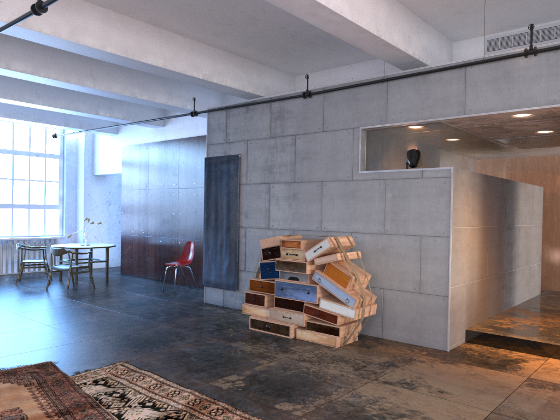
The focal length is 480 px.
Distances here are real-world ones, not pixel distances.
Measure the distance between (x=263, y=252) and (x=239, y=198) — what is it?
1.56 m

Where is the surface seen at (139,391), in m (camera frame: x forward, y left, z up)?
(4.17, 1.39, -1.48)

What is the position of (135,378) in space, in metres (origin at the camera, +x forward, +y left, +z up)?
(4.47, 1.52, -1.45)

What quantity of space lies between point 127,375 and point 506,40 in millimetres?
6077

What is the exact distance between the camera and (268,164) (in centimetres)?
744

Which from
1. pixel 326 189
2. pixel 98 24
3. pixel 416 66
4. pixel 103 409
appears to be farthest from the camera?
pixel 326 189

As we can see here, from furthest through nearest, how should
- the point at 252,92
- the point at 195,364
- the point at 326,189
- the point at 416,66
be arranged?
1. the point at 252,92
2. the point at 326,189
3. the point at 416,66
4. the point at 195,364

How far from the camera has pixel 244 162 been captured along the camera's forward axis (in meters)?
7.78

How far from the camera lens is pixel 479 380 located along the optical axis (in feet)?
15.2

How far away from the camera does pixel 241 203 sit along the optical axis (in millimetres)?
7816

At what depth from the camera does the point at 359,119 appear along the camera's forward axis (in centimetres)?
640

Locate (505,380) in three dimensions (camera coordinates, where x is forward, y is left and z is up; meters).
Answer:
(4.67, -1.98, -1.54)

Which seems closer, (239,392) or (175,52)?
(239,392)

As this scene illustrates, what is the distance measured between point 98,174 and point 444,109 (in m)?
9.96

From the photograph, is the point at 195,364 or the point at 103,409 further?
the point at 195,364

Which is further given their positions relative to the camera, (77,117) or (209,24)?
(77,117)

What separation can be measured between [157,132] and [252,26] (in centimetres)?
552

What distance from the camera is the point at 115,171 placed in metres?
12.2

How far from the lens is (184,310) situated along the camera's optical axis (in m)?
7.71

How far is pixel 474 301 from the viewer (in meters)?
6.27

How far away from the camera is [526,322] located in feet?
21.3

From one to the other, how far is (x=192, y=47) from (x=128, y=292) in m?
4.92

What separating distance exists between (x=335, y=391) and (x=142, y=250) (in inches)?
323
